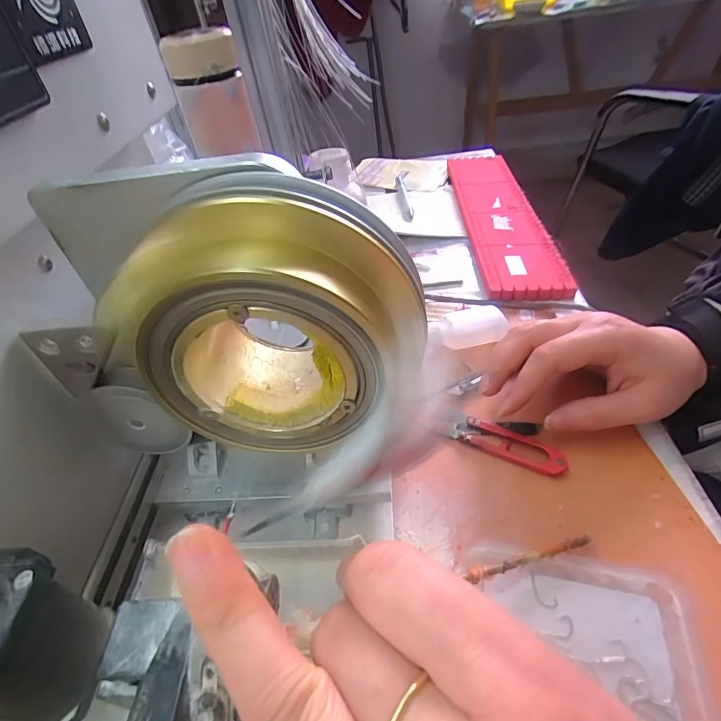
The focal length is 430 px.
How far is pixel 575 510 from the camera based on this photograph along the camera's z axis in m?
0.257

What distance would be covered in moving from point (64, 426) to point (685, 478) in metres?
0.367

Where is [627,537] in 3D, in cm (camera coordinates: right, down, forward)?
(15.0, 9.9, 24.1)

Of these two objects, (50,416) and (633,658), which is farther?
(50,416)

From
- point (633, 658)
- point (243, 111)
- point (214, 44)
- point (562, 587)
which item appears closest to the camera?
point (633, 658)

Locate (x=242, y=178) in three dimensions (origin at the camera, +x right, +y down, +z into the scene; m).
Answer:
(-0.040, -0.062, 0.147)

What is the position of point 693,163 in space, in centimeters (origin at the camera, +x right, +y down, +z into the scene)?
(68.3, -40.3, 87.9)

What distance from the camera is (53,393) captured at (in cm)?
22.7

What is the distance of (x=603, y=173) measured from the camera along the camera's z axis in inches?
46.92

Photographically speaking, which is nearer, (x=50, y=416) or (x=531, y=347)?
(x=50, y=416)

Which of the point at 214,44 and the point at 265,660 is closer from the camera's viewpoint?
the point at 265,660

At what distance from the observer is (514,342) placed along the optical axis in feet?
0.937

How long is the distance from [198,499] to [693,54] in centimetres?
198.0

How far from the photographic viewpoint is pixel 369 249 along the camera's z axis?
0.476 ft

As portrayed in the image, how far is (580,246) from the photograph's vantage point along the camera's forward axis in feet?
6.034

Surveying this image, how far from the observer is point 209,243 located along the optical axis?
143 mm

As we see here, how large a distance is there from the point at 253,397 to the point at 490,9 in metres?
1.540

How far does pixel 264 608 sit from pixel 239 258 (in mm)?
106

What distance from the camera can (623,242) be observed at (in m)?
1.081

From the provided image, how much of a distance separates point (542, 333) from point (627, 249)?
3.340ft

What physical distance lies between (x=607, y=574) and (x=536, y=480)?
62 mm

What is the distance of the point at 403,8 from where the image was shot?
1.268 metres

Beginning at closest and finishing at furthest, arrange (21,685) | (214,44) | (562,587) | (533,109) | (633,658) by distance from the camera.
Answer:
(21,685)
(633,658)
(562,587)
(214,44)
(533,109)
